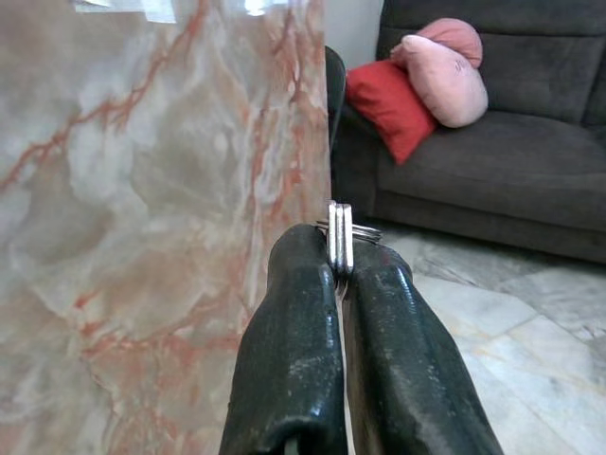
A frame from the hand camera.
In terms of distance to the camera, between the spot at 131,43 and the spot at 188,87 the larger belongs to the spot at 188,87.
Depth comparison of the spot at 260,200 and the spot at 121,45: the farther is the spot at 260,200.
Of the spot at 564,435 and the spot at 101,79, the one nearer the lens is the spot at 101,79.
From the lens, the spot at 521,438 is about 87.2 centimeters away.
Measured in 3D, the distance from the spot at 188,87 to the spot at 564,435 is 105.9 centimeters.
